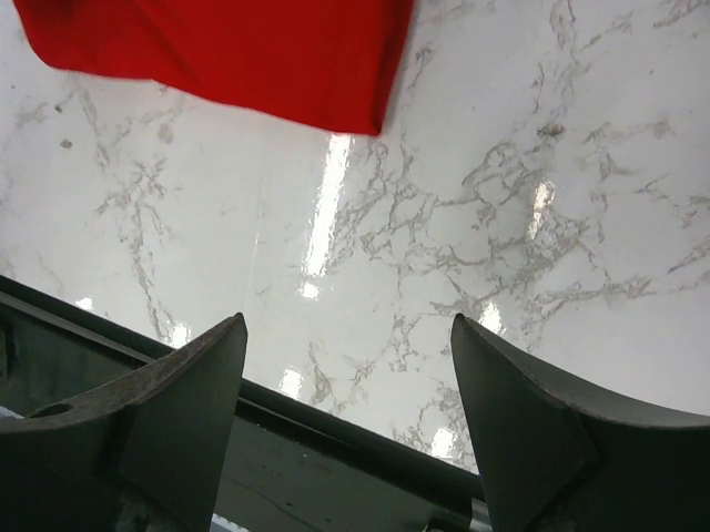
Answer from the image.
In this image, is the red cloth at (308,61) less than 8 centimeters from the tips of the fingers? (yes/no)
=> no
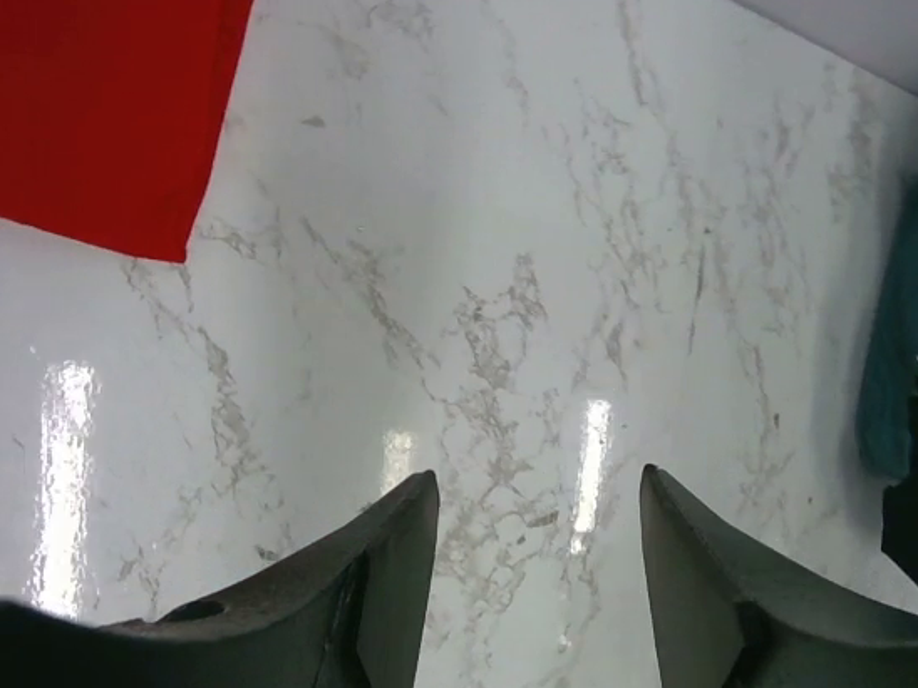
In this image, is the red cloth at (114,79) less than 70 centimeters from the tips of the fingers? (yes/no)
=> yes
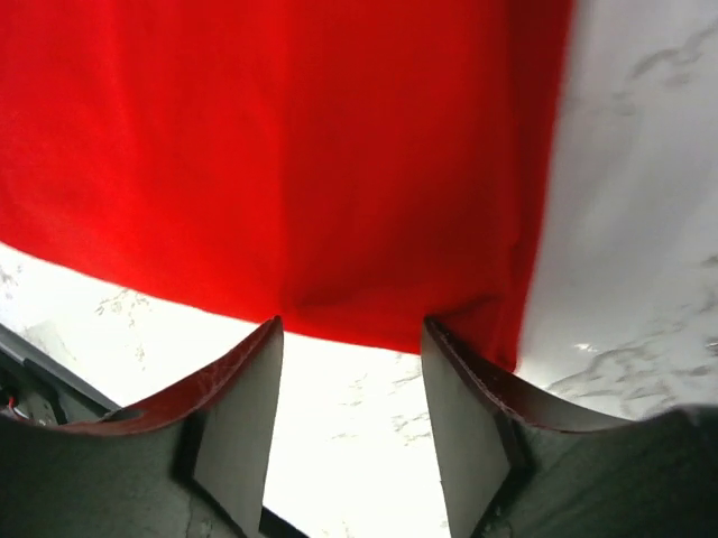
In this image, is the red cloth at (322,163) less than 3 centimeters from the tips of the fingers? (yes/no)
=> no
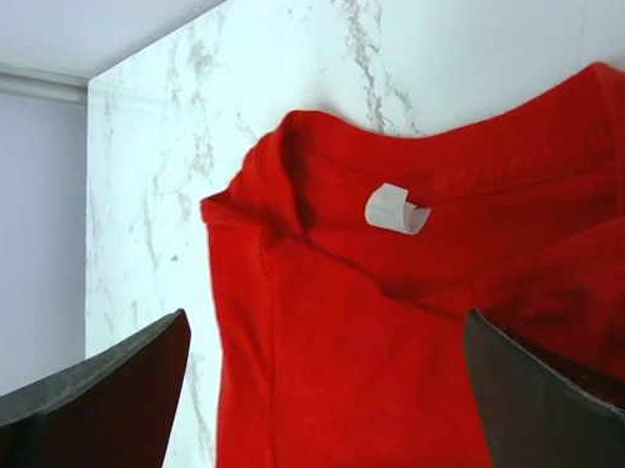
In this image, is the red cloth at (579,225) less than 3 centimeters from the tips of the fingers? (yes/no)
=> no
